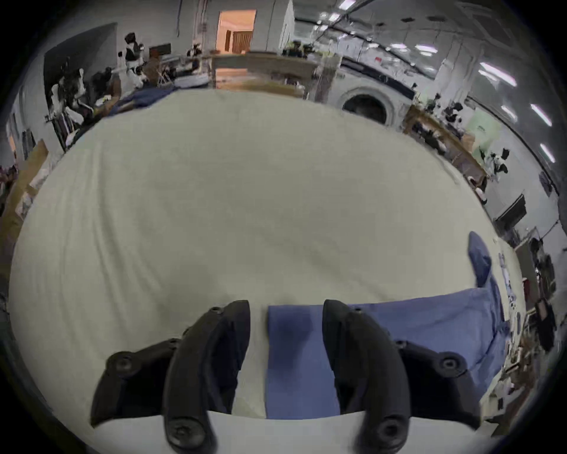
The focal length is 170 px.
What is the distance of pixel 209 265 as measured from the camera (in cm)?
15.0

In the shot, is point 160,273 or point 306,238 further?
point 306,238

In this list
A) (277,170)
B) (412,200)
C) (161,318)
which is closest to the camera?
(161,318)

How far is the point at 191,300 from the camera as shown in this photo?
0.422ft

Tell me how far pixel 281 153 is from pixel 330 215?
0.144 metres

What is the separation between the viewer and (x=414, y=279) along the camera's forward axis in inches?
7.15

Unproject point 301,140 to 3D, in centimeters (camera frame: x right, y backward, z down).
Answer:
(3.5, -31.5, -17.8)

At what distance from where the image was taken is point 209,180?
20.9 cm

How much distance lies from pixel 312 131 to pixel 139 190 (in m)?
0.373

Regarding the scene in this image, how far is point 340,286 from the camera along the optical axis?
16.2cm

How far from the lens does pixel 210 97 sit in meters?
0.427

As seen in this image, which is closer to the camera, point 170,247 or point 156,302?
point 156,302

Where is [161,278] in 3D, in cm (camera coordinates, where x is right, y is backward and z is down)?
(-11.9, -13.1, 5.0)

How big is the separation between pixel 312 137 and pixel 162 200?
1.034 ft

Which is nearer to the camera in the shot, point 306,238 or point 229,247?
point 229,247

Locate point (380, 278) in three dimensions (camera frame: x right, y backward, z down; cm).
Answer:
(11.5, -17.5, 6.1)

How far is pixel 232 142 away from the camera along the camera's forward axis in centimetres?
27.1

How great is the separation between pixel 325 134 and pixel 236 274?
370mm

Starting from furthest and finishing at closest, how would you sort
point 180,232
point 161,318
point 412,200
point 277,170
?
point 412,200 → point 277,170 → point 180,232 → point 161,318

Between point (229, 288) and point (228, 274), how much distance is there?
0.014 meters

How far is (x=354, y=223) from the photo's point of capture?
214 millimetres

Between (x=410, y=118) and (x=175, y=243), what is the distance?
5.142ft

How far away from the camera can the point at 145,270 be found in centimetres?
13.0
